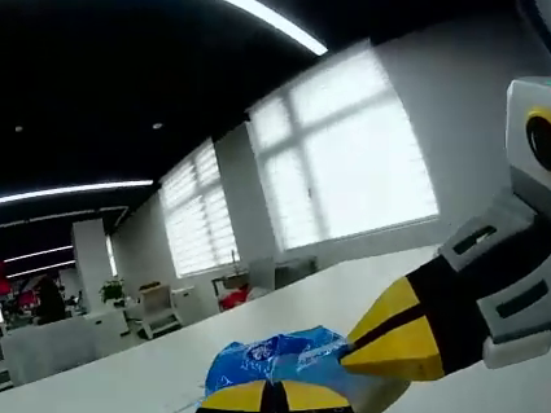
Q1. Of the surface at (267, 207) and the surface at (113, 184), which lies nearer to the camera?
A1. The nearer one is the surface at (267, 207).

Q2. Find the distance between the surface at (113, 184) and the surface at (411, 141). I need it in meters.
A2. About 4.08 m, straight-line.

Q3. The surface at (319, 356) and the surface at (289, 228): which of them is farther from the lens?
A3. The surface at (289, 228) is farther.

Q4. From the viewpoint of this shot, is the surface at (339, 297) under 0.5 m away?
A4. no

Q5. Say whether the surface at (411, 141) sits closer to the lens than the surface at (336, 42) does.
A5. yes

